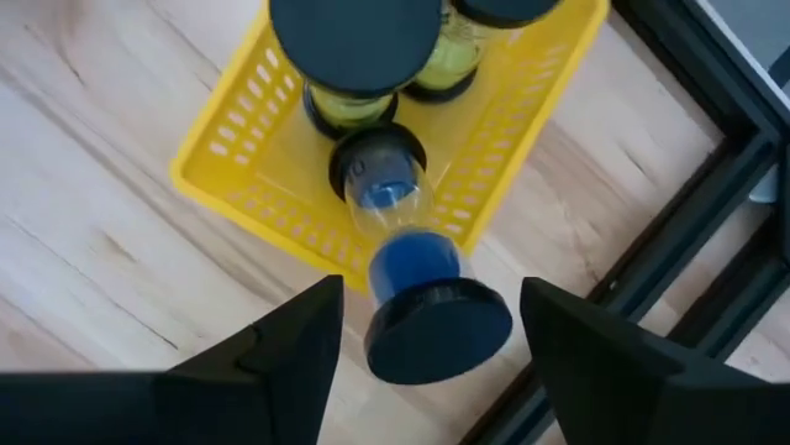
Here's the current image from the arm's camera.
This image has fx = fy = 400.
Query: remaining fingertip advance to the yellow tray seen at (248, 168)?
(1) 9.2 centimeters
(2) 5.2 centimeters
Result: 1
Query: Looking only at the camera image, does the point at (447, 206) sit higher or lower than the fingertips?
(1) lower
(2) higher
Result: 2
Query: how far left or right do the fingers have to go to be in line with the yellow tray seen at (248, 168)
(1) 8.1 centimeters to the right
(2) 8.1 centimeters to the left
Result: 2
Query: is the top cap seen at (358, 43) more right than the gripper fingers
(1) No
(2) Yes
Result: 1
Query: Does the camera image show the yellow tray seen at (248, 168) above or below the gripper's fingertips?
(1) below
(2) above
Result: 2
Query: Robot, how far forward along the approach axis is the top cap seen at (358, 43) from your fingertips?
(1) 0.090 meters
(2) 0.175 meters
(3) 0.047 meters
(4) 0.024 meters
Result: 4
